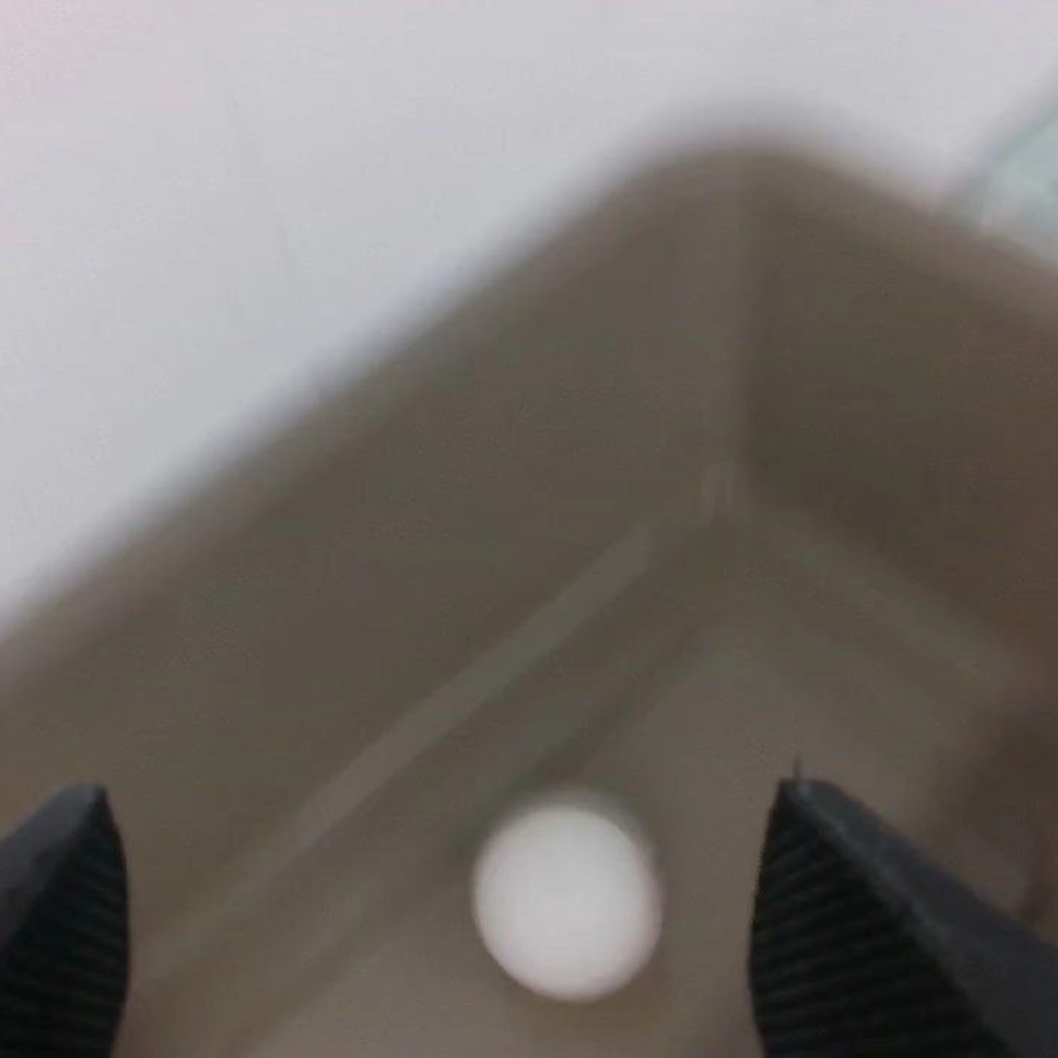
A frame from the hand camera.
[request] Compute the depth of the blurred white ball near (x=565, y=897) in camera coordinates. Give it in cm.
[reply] About 27.8 centimeters
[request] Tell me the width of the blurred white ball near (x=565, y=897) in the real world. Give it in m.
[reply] About 0.042 meters
